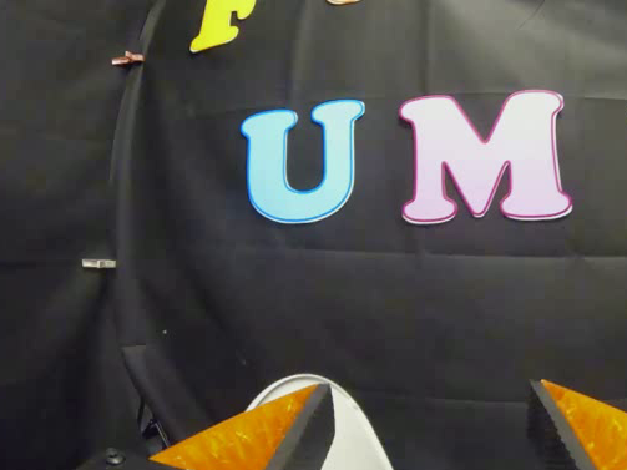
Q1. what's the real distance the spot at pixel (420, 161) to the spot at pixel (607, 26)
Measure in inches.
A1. 23.1 in

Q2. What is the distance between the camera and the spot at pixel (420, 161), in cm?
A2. 83.6 cm

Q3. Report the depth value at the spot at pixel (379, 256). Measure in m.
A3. 0.905 m

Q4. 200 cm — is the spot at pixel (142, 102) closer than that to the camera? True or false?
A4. true

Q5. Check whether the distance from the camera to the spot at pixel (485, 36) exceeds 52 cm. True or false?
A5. true

